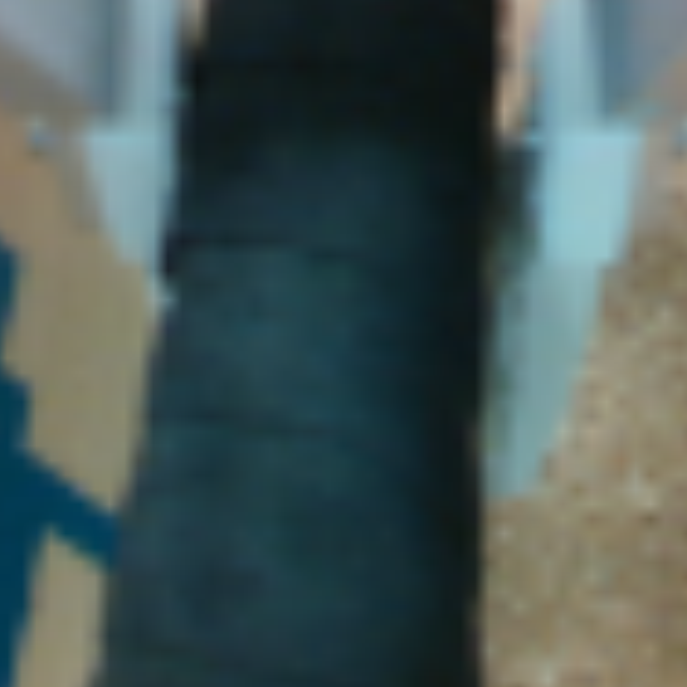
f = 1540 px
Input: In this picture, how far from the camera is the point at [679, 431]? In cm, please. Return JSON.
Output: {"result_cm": 26.3}
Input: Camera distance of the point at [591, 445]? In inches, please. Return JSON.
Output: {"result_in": 10.6}
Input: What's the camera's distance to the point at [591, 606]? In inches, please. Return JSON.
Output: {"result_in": 10.0}
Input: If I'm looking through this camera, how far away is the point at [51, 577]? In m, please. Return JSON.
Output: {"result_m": 0.177}
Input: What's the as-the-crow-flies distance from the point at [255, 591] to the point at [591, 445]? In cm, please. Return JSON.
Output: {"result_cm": 15.9}
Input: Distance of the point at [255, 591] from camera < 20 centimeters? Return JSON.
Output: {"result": true}
